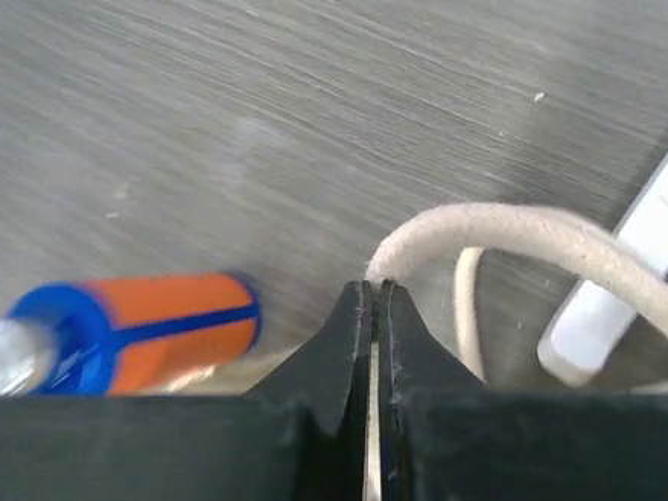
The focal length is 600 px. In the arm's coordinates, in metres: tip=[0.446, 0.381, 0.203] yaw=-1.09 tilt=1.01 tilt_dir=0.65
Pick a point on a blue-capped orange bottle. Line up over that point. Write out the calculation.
Blue-capped orange bottle: pixel (116, 334)
Where the gripper would land: (469, 294)
Offset right in the picture: about -0.129 m
Offset up in the picture: about -0.015 m
Picture right, in the arm's axes = (cos(yaw), sin(yaw)) = (cos(-1.09), sin(-1.09)) = (0.462, -0.887)
Picture up, in the arm's axes = (-sin(yaw), cos(yaw)) = (0.887, 0.462)
Move = offset right * picture right + offset up * picture up = -0.129 * (0.462, -0.887) + (-0.015) * (0.887, 0.462) = (-0.073, 0.107) m
Goal = tip + move = (0.446, 0.381) + (-0.073, 0.107) = (0.373, 0.488) m
Distance to move = sqrt((-0.073)^2 + 0.107^2) = 0.130 m
Already lined up (within 0.02 m)? 0.130 >= 0.02, so no
